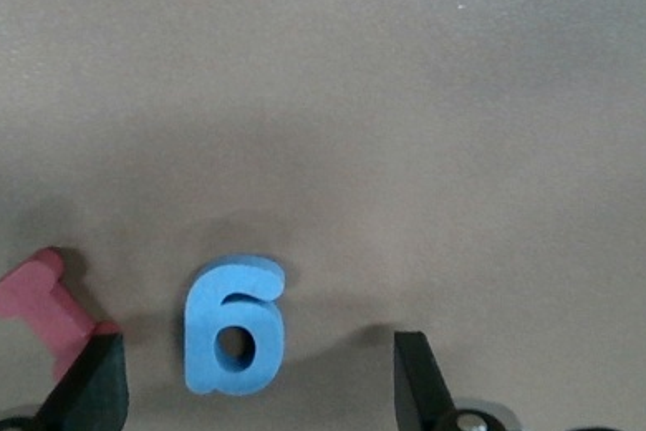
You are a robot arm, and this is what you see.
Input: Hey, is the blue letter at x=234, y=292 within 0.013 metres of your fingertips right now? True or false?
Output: False.
